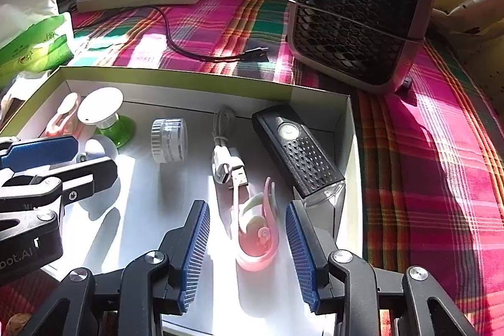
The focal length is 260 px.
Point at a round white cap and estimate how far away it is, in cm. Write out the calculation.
Location: (168, 140)
Edge pixels: (169, 118), (169, 163)
Apparent size = 163 − 118 = 45 px
Physical size ≈ 2.6 cm
Distance = focal length × physical size / apparent size = 260 × 2.6 / 45 = 15.0 cm
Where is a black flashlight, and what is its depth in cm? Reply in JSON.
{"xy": [300, 151], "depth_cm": 14.1}
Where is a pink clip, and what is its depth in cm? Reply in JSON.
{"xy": [258, 231], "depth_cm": 12.0}
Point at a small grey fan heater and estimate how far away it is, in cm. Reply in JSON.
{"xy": [361, 8], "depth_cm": 16.4}
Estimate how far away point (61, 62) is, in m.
0.251
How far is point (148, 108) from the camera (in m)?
0.194
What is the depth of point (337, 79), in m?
0.216
